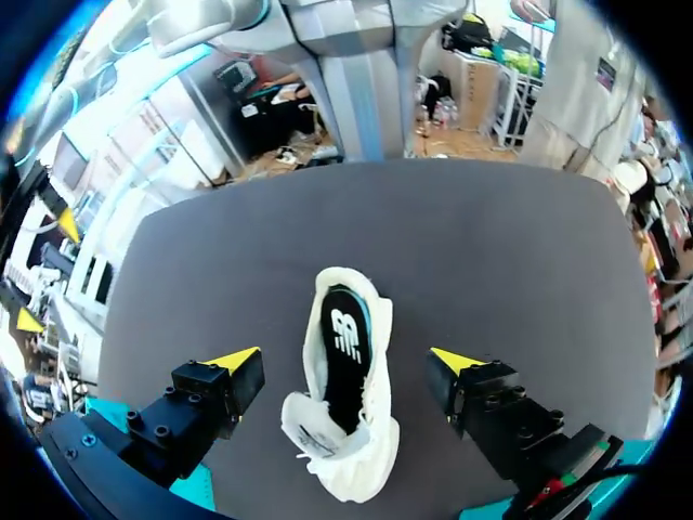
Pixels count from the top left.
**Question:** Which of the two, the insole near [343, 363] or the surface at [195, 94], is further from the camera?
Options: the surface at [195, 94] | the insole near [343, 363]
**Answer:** the surface at [195, 94]

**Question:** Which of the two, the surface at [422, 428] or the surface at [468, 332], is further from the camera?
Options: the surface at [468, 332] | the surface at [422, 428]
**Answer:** the surface at [468, 332]

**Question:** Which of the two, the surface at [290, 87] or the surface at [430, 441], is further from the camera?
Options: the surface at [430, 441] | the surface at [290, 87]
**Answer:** the surface at [290, 87]

